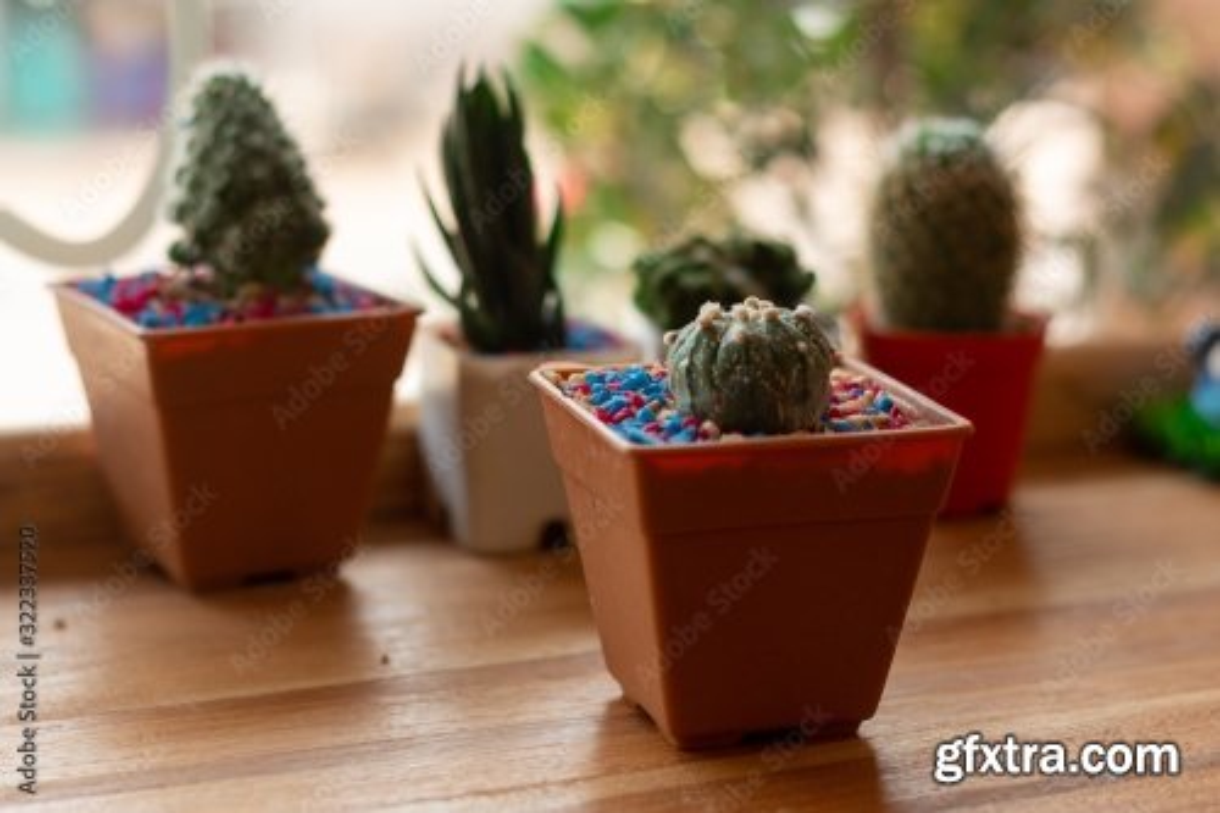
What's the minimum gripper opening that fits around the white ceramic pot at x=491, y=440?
5.7cm

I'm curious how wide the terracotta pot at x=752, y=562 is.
6.4cm

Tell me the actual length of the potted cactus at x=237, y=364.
11.7cm

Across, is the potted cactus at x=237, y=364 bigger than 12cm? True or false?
false

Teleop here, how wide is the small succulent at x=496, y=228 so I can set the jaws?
3.6cm

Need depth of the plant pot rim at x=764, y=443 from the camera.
49.2cm

